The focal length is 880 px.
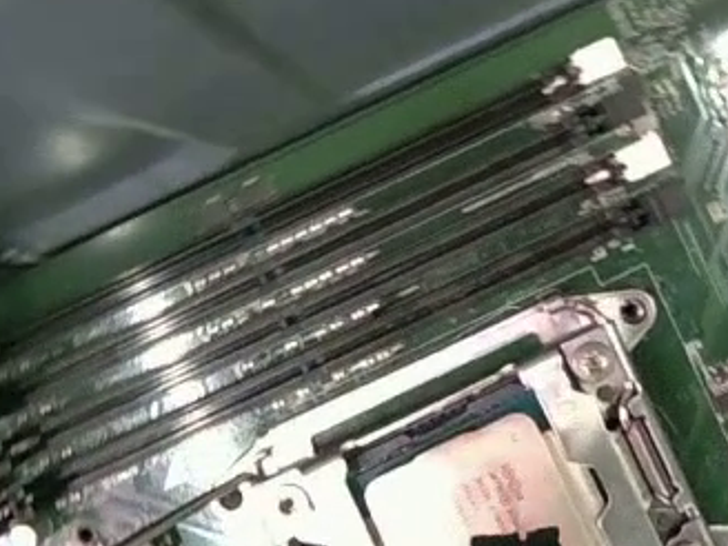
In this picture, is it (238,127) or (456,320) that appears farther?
(456,320)

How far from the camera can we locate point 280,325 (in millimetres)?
189

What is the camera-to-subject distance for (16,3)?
7.8 centimetres

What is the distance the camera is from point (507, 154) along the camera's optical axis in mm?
180

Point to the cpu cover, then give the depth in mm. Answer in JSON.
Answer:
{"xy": [633, 451], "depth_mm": 178}

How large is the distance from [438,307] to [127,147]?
7.1 cm

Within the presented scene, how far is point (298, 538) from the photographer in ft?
0.62

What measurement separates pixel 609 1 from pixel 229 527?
0.14 meters

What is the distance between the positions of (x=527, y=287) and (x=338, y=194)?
0.04 meters

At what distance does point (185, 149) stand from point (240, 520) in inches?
3.17

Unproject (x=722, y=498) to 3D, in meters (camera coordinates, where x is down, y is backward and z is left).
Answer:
(0.048, -0.182, -0.076)

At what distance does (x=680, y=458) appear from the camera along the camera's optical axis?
0.18 meters

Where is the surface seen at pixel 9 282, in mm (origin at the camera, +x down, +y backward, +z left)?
(2, -195, 74)

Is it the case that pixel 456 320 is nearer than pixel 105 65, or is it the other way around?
pixel 105 65

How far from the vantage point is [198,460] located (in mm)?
194

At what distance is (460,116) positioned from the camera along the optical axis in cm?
18.1

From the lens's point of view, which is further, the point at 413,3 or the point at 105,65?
the point at 413,3

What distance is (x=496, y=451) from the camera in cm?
17.9
